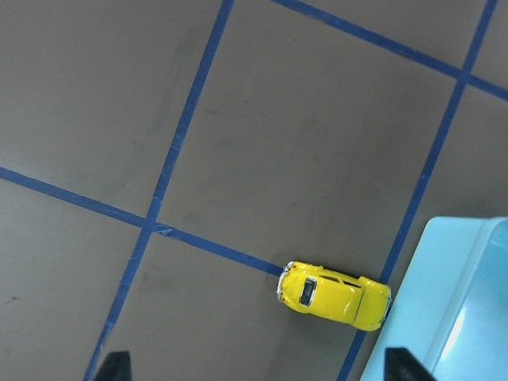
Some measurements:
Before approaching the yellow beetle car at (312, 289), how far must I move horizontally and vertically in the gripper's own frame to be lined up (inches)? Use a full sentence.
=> To center the yellow beetle car at (312, 289) on the tool axis, the gripper moves 2.7 in right and 1.5 in down.
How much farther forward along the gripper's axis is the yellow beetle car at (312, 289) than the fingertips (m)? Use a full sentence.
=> To be level with the yellow beetle car at (312, 289), the gripper must still advance 0.213 m.
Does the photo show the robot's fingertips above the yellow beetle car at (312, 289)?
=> No.
